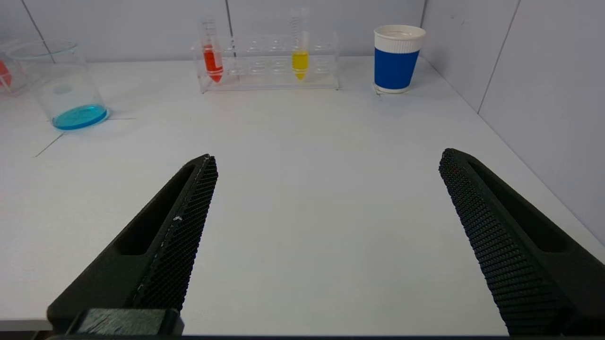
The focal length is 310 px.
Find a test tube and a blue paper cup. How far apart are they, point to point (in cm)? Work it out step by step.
Test tube: at (211, 48), depth: about 49.7 cm
Blue paper cup: at (398, 38), depth: about 44.2 cm
Gap across the image: about 28.7 cm
Depth gap = 49.7 - 44.2 = 5.5 cm
Distance = sqrt(gap across the image^2 + depth gap^2) = sqrt(28.7^2 + 5.5^2) = 29.2 cm
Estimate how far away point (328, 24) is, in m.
0.636
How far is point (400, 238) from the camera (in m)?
0.269
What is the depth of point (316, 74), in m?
0.561
